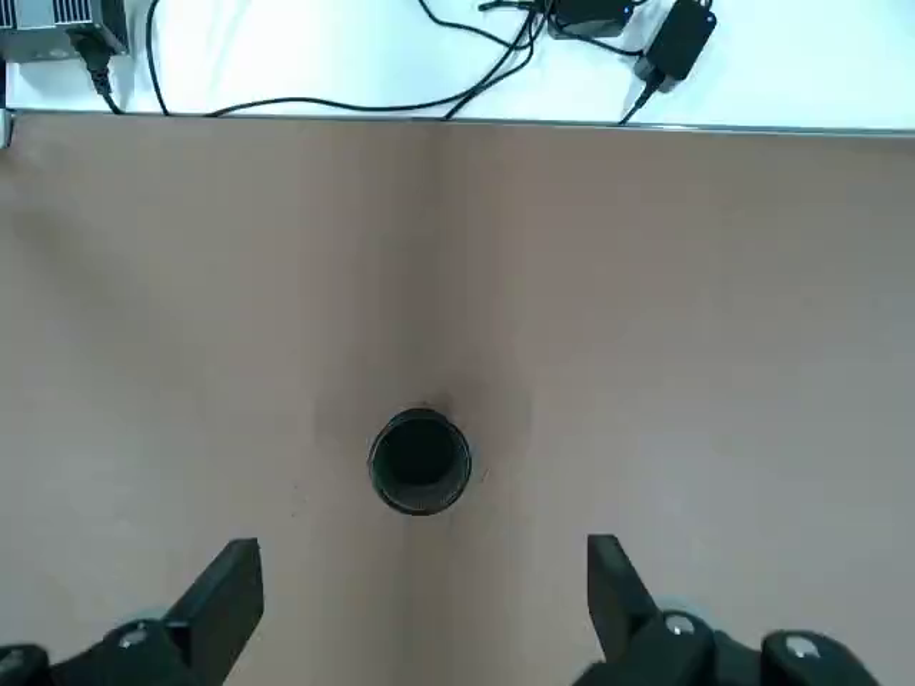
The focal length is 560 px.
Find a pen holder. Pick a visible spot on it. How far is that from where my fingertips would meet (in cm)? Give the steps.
Where the fingertips would meet: pixel (428, 539), depth ≈ 15.6 cm
Pen holder: pixel (421, 460), depth ≈ 55.3 cm
Ahead = object depth - fingertip depth = 55.3 - 15.6 = 39.7 cm
Right of the fingertips ≈ -3.0 cm
Down from the fingertips ≈ 6.1 cm
Total distance = sqrt(ahead^2 + right^2 + down^2) = sqrt(39.7^2 + (-3.0)^2 + 6.1^2) = 40.3 cm
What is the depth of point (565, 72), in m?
0.610
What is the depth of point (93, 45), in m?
0.552
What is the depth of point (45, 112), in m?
0.575
